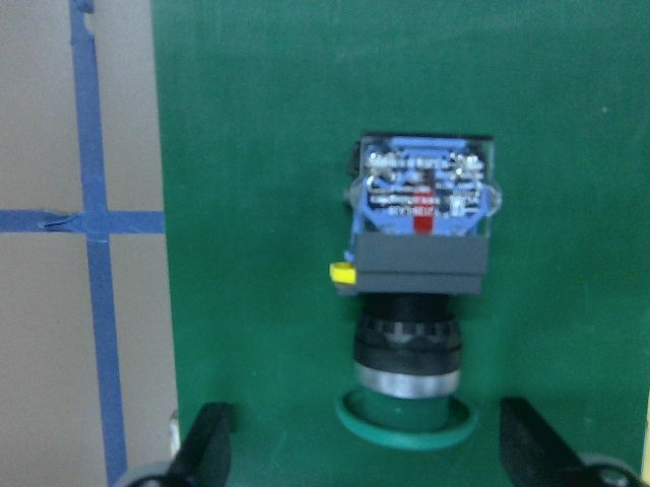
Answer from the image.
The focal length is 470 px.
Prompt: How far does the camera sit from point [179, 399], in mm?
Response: Somewhere near 146 millimetres.

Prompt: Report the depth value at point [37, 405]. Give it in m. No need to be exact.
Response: Approximately 0.22 metres.

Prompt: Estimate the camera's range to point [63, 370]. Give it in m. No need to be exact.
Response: I'd estimate 0.22 metres.

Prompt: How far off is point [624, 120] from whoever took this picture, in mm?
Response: Close to 138 millimetres.

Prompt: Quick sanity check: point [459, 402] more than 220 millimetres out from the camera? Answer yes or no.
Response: no

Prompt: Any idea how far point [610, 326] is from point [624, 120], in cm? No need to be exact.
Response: Best guess: 6 centimetres.

